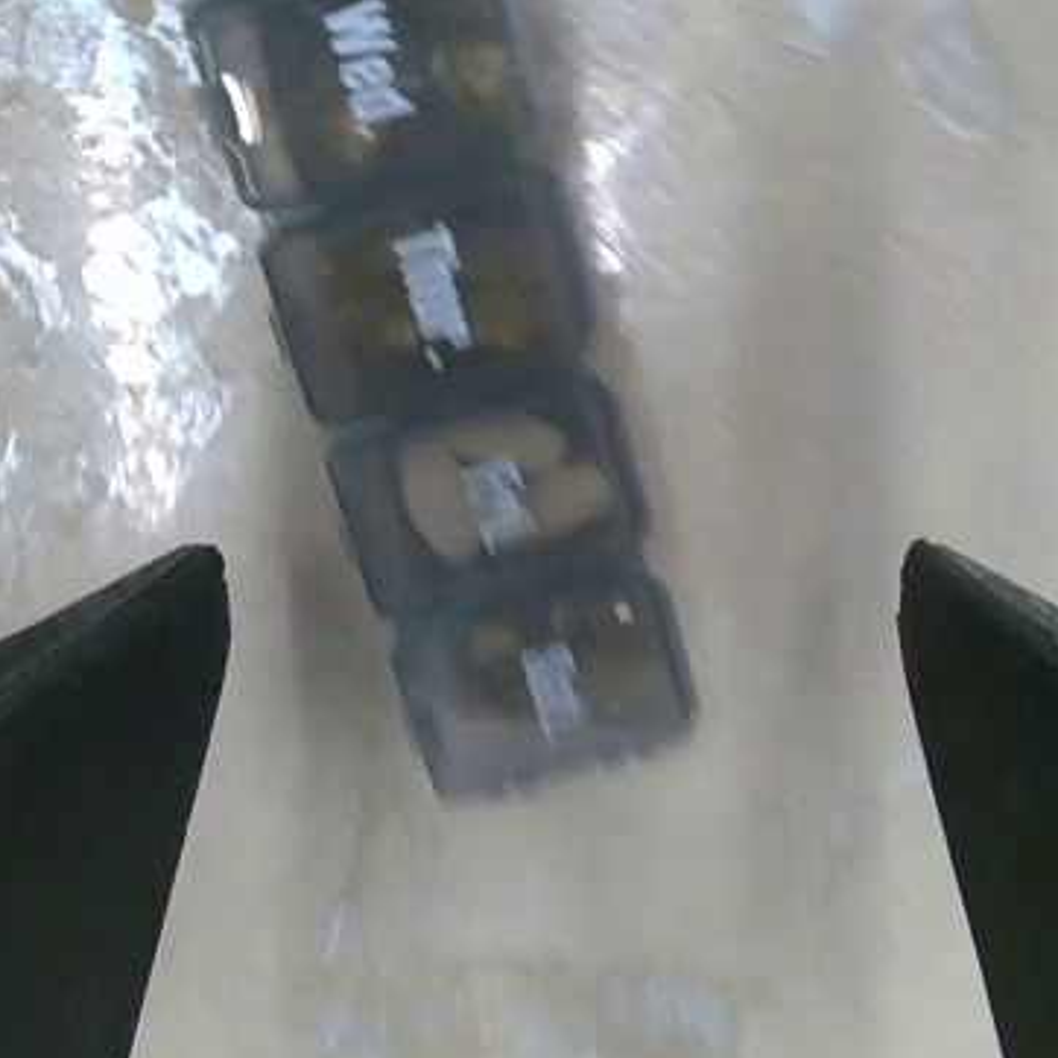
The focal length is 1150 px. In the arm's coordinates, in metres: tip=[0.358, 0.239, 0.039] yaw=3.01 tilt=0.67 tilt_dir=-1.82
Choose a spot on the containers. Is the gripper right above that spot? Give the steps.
Containers: pixel (419, 299)
Where the gripper would land: (556, 548)
Error right in the image ≈ -0.018 m
Error up in the image ≈ 0.034 m
Image right, in the arm's axes = (cos(yaw), sin(yaw)) = (cos(3.01), sin(3.01)) = (-0.991, 0.131)
Image up, in the arm's axes = (-sin(yaw), cos(yaw)) = (-0.131, -0.991)
Move = error right * image right + error up * image up = -0.018 * (-0.991, 0.131) + 0.034 * (-0.131, -0.991) = (0.013, -0.036) m
Target = tip + move = (0.358, 0.239) + (0.013, -0.036) = (0.371, 0.203) m
Distance to move = sqrt(0.013^2 + (-0.036)^2) = 0.038 m
Lined up (within 0.02 m)? 0.038 >= 0.02, so no
